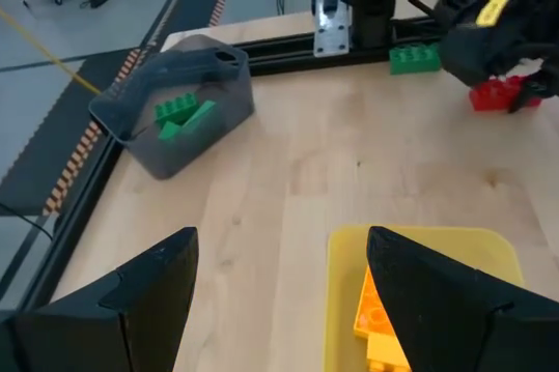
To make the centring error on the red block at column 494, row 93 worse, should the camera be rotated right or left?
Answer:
left
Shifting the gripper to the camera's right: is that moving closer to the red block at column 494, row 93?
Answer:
yes
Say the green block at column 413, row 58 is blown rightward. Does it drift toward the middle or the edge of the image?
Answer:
the edge
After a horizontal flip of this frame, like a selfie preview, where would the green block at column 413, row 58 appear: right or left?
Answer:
left
